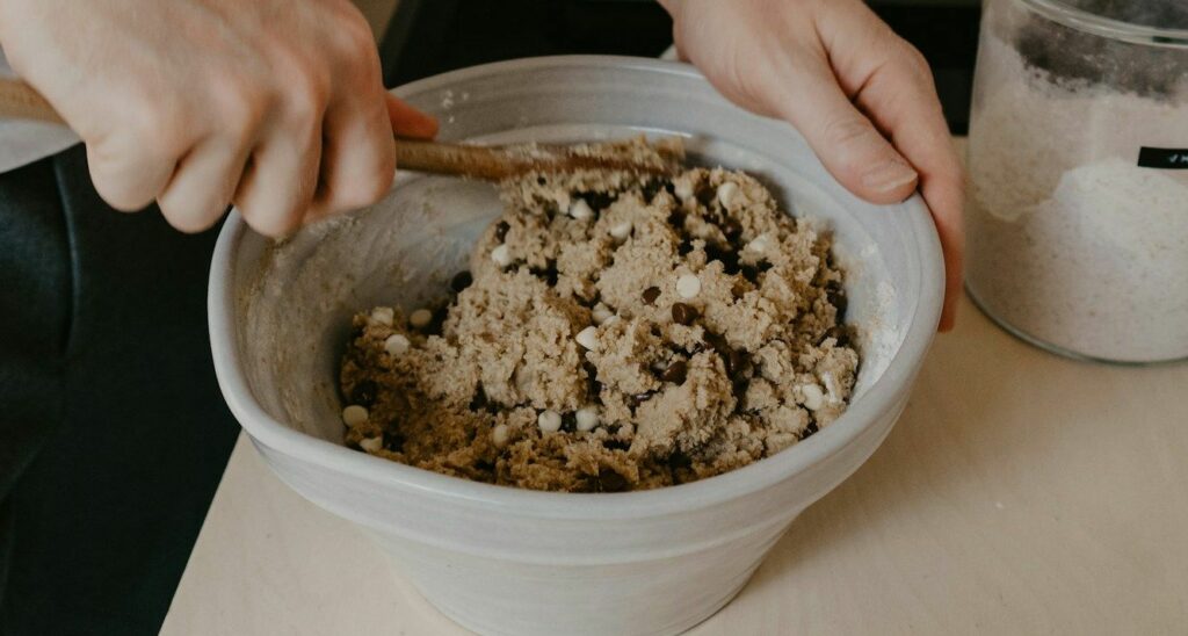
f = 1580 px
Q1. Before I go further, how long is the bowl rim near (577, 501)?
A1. 23.4 centimeters

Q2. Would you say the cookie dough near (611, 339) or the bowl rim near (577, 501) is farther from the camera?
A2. The cookie dough

